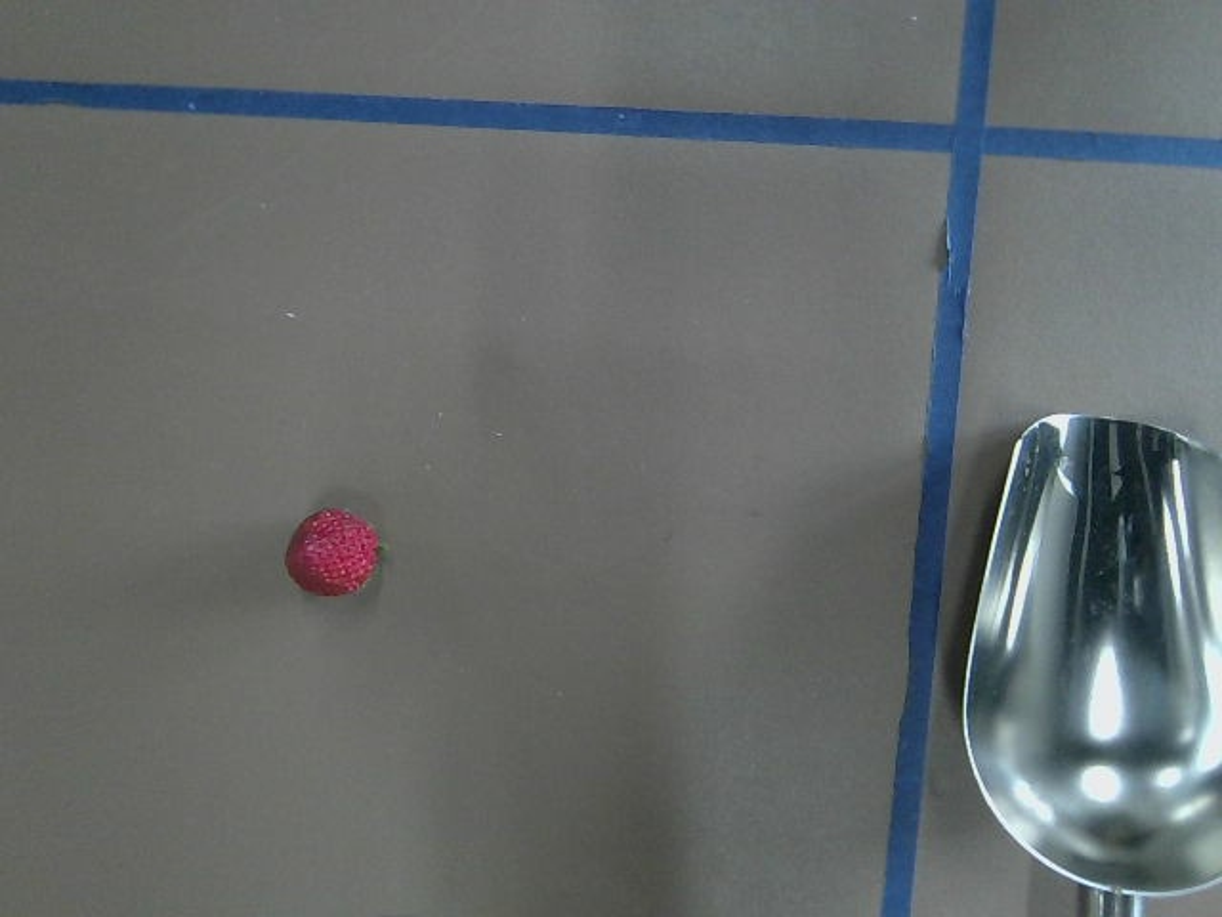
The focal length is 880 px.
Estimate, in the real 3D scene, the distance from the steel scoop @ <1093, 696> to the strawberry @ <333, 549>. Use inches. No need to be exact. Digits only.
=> 10
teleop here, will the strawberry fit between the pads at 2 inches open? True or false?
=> true
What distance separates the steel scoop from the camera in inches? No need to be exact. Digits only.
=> 11
